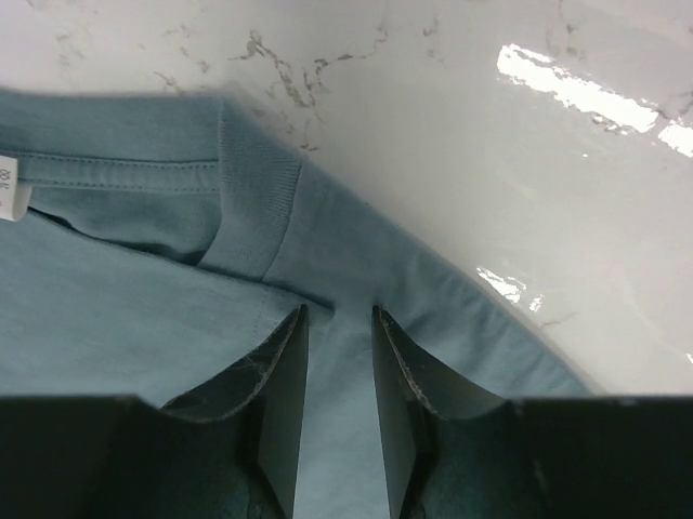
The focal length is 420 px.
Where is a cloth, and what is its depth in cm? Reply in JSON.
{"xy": [177, 231], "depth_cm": 14.6}
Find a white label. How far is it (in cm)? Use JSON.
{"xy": [15, 195], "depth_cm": 13.4}
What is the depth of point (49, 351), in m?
0.185
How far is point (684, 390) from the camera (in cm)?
14.4
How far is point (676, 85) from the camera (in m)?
0.102
